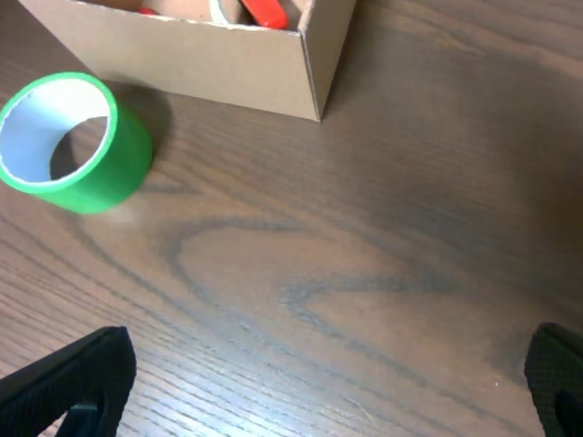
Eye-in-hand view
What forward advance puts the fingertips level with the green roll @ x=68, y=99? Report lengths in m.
0.234 meters
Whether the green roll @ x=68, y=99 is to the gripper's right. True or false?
false
